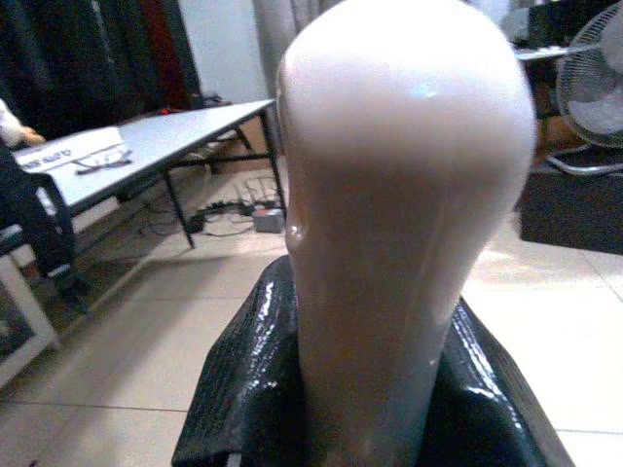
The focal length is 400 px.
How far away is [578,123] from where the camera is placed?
1182mm

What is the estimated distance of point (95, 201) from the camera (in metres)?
0.746

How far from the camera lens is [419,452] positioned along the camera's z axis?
0.206 ft

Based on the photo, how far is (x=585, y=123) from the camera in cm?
117.6

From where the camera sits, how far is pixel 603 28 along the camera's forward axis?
3.567 feet

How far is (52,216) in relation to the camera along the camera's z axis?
2.076 feet

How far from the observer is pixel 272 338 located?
0.061 metres

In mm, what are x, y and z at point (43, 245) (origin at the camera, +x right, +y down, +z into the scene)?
(-415, 16, 601)

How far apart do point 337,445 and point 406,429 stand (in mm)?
11

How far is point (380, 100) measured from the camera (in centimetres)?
5.6

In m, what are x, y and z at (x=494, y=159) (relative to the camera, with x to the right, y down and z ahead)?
(0.028, -0.012, 0.062)

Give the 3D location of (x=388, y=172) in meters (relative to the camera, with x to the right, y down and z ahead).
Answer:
(0.010, -0.009, 0.055)

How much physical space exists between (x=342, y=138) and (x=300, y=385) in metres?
0.036

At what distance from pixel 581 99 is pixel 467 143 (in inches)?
54.74

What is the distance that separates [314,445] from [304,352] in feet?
0.054

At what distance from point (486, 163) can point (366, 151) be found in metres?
0.020

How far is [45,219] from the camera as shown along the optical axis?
0.607m
